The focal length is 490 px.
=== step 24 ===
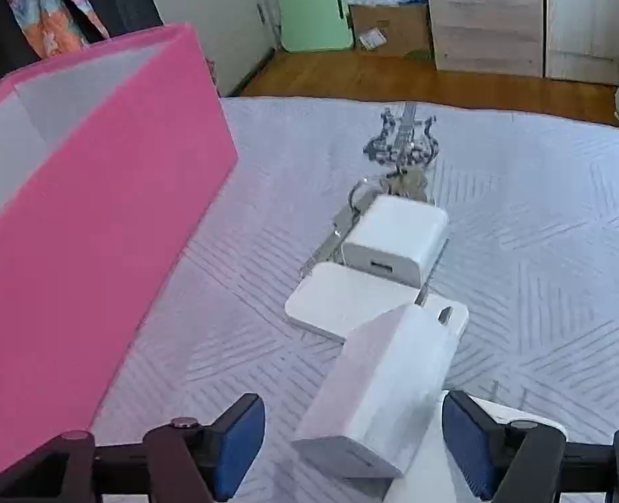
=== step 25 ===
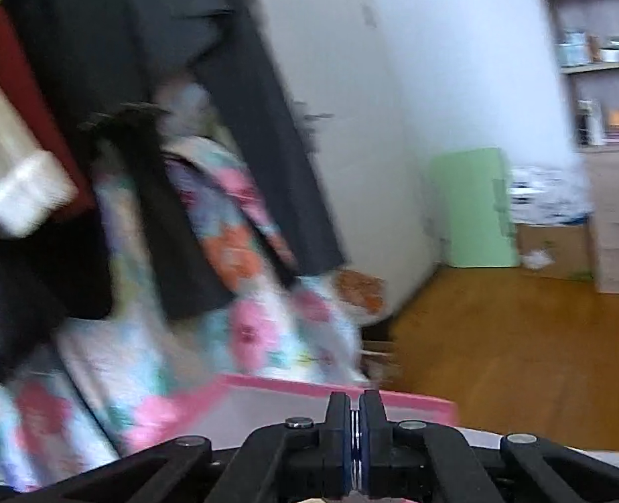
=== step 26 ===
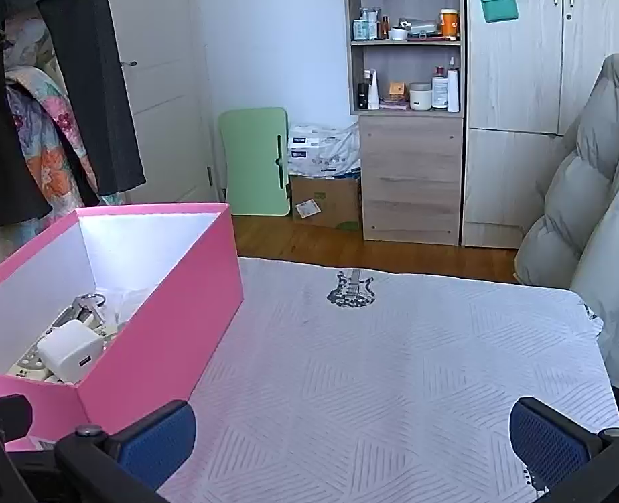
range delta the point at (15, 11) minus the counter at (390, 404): 55.6 centimeters
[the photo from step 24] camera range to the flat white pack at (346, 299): 24.9 centimeters
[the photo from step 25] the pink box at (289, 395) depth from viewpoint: 37.1 centimeters
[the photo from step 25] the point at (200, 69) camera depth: 100.1 centimeters
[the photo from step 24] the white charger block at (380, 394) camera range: 15.9 centimeters
